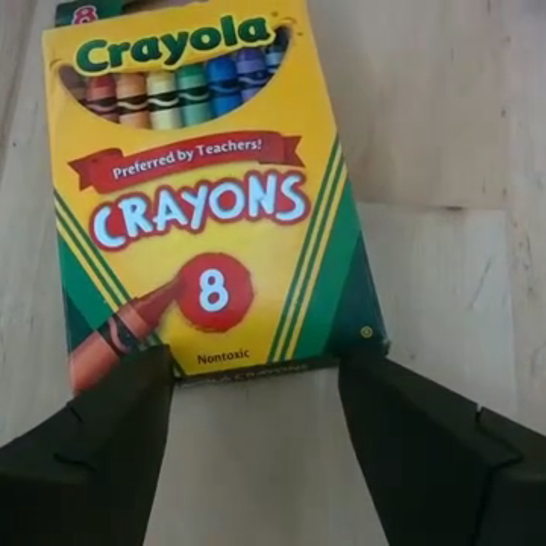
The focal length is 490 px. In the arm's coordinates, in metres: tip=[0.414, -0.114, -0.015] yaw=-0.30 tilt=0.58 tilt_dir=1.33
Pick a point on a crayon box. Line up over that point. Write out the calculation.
Crayon box: pixel (216, 264)
Spot straight below the gripper: (257, 362)
Gap right in the image ≈ -0.009 m
Gap up in the image ≈ 0.020 m
Image right, in the arm's axes = (cos(yaw), sin(yaw)) = (cos(-0.30), sin(-0.30)) = (0.955, -0.296)
Image up, in the arm's axes = (-sin(yaw), cos(yaw)) = (0.296, 0.955)
Move = gap right × image right + gap up × image up = -0.009 × (0.955, -0.296) + 0.020 × (0.296, 0.955) = (-0.003, 0.022) m
Goal = tip + move = (0.414, -0.114) + (-0.003, 0.022) = (0.411, -0.092) m
Length of the move = √((-0.003)² + 0.022²) = 0.022 m
Lined up to begin with (within 0.02 m)? 0.022 ≥ 0.02, so no
